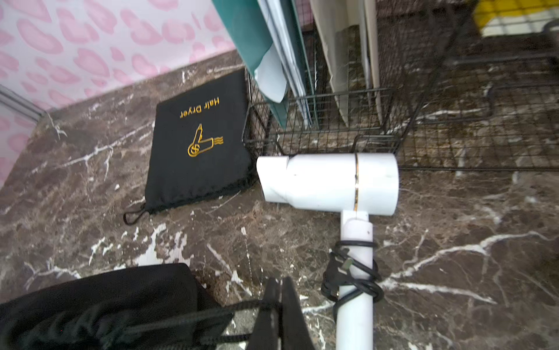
farther of the spot at pixel (x=131, y=60) and the flat pouch located at (x=200, y=145): the spot at pixel (x=131, y=60)
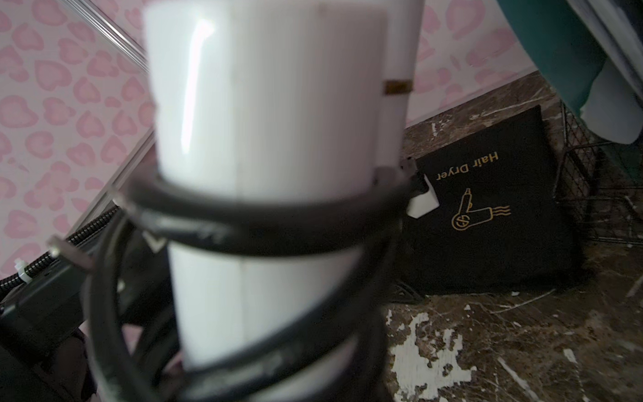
farther of the spot at pixel (x=48, y=179) and the spot at pixel (x=565, y=250): the spot at pixel (x=48, y=179)
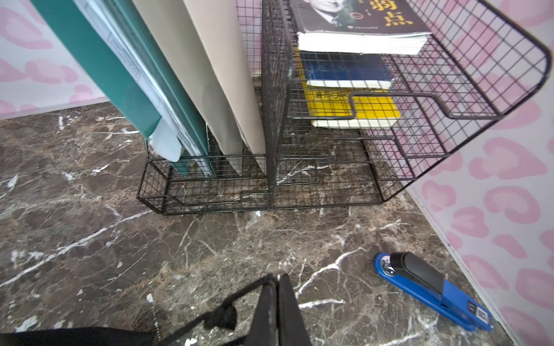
farther of the spot at pixel (x=402, y=289) and the spot at pixel (x=181, y=330): the spot at pixel (x=402, y=289)
